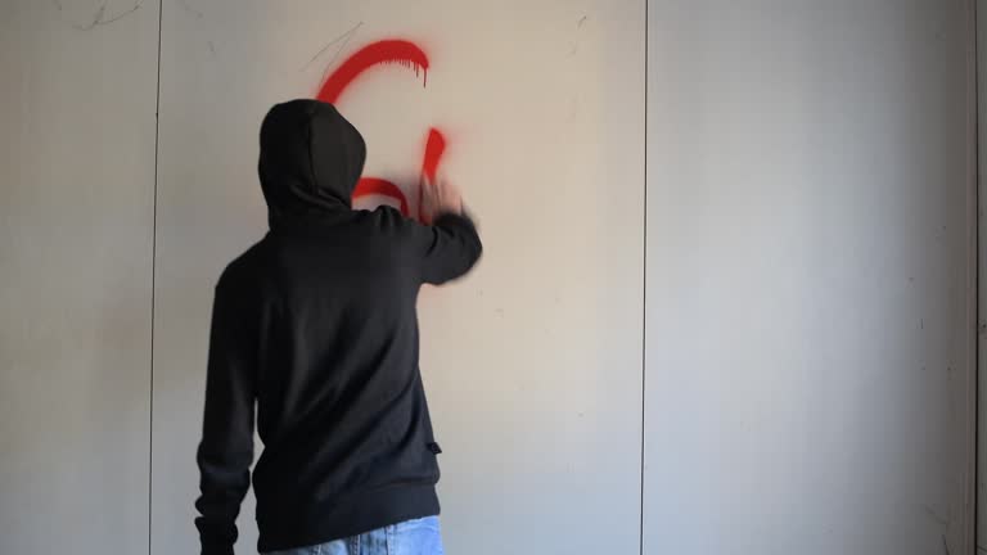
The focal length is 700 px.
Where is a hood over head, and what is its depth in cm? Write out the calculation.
Location: (309, 161)
Edge pixels: (302, 219), (315, 100)
Span in pixels = sqrt((315 - 302)**2 + (219 - 100)**2) = 120 px
Real span ~ 28.0 cm
Depth = focal length * real span / span in pixels = 700 * 28.0 / 120 = 163.3 cm
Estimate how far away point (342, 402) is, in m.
1.614
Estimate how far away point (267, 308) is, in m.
1.591
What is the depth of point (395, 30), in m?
2.227
